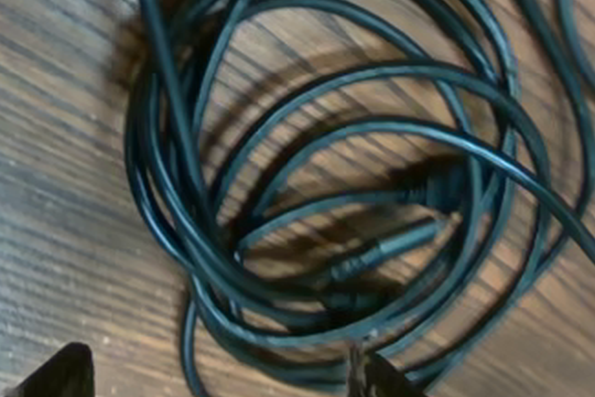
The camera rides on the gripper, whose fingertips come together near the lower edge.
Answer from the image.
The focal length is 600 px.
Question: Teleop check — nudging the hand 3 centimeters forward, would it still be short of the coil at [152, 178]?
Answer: Yes

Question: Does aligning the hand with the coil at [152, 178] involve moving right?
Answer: No

